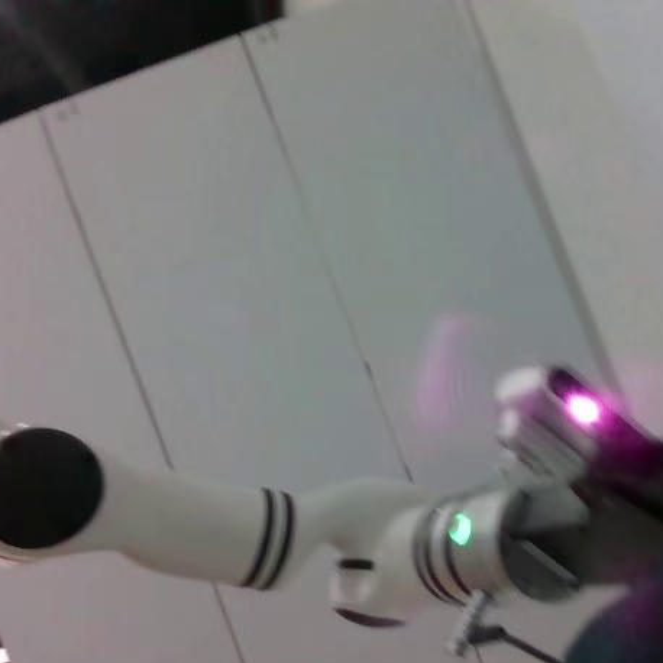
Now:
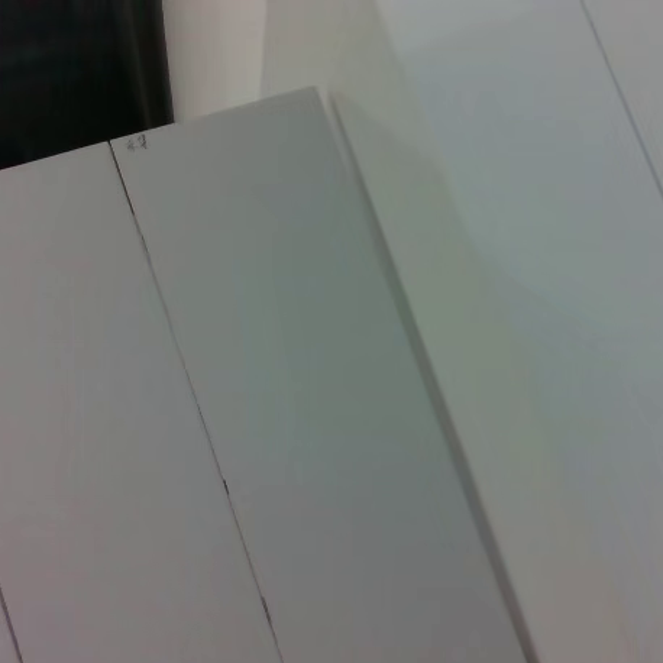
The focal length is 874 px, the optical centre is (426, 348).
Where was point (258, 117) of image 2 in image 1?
out of view
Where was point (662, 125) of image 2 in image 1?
out of view
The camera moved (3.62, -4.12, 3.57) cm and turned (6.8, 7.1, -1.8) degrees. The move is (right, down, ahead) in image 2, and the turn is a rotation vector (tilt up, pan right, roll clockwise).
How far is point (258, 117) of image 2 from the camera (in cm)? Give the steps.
Match in image 1: out of view, so can't triangulate
Estimated depth ≈ 137.6 cm
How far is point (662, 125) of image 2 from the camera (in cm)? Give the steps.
Match in image 1: out of view, so can't triangulate
Estimated depth ≈ 62.4 cm
